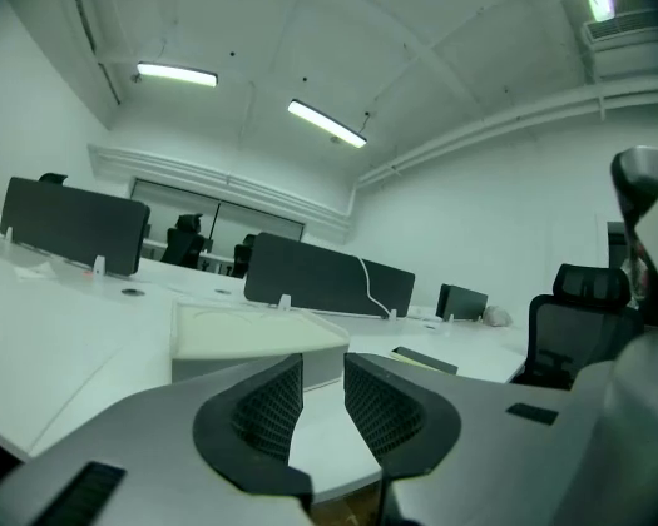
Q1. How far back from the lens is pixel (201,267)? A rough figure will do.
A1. That's 2.63 m.

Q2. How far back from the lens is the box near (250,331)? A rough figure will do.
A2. That's 0.23 m.

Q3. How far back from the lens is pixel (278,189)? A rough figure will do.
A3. That's 2.94 m.

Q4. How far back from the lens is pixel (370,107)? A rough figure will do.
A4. That's 2.29 m.

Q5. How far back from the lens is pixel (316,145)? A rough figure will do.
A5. That's 3.32 m.

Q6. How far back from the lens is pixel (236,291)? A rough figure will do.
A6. That's 0.77 m.

